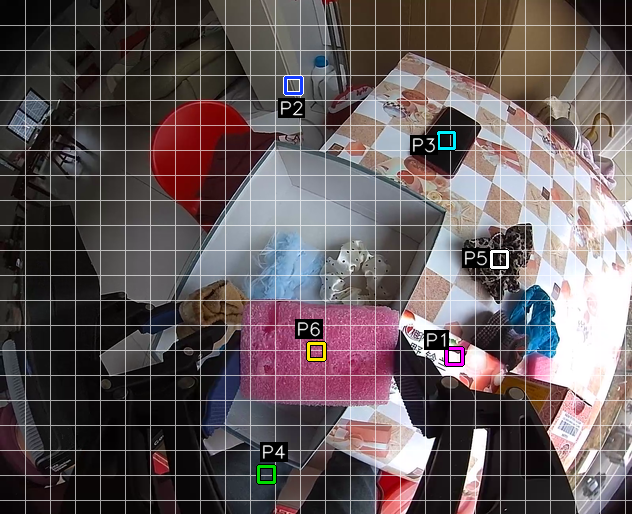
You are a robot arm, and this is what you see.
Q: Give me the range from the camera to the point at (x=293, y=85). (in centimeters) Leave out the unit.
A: 83.4
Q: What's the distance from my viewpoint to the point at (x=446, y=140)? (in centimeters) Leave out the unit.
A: 31.3
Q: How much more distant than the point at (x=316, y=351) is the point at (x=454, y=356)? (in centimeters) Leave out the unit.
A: 10.8
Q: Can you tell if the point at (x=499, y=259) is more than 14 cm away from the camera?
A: yes
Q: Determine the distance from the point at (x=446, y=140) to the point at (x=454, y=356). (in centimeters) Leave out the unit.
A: 32.0
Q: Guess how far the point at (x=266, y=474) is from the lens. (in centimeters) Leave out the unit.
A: 27.7
